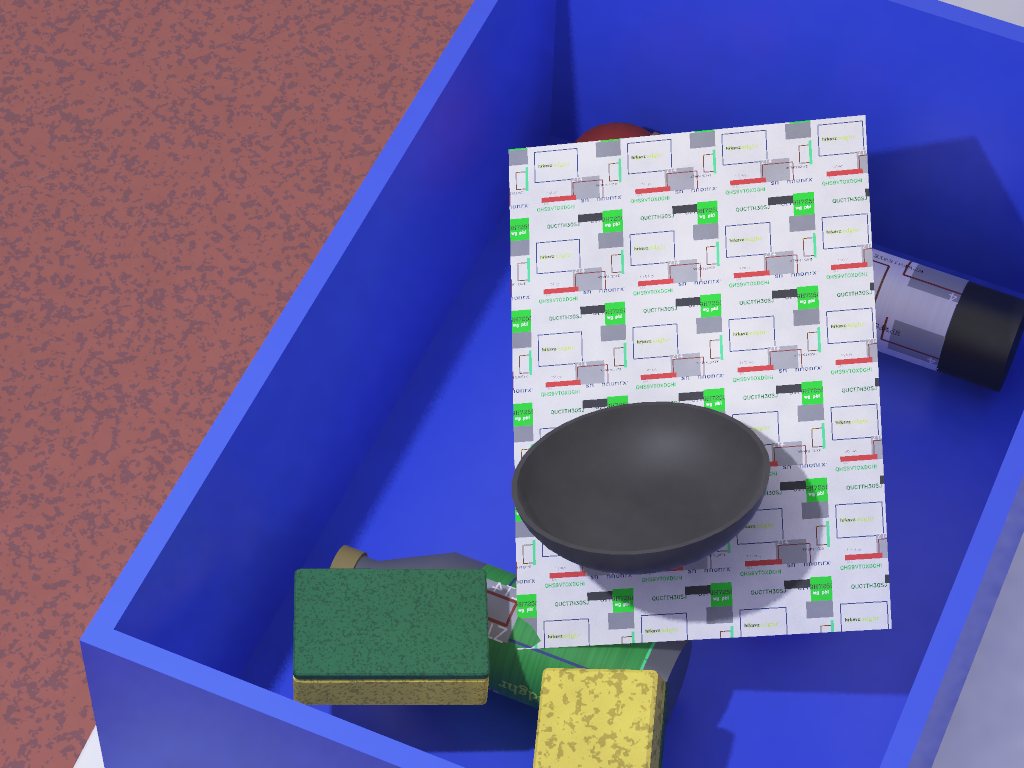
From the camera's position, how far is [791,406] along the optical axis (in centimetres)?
158.3

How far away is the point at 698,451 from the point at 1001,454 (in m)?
0.257

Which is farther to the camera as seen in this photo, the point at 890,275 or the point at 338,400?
the point at 890,275

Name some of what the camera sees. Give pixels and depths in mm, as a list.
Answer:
- sponge (390,637): 1539 mm
- bowl (641,486): 1585 mm

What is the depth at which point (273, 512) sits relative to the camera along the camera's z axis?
159.4 centimetres

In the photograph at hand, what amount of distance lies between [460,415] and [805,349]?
262 millimetres

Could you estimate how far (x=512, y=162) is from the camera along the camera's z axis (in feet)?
5.440

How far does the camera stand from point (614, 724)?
1534 mm

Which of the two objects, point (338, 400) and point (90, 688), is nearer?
point (90, 688)

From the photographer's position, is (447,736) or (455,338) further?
(455,338)

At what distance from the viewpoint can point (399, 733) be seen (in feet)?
5.316

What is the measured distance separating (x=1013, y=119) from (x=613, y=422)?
1.074 feet

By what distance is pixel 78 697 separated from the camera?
95.22 inches

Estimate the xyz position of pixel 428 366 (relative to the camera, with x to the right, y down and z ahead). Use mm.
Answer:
(-53, -11, 1779)

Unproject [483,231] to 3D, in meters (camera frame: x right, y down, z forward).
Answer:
(-0.018, -0.098, 1.819)

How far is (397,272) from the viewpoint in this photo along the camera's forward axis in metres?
1.665

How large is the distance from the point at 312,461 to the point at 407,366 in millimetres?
145

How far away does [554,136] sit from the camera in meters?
1.898
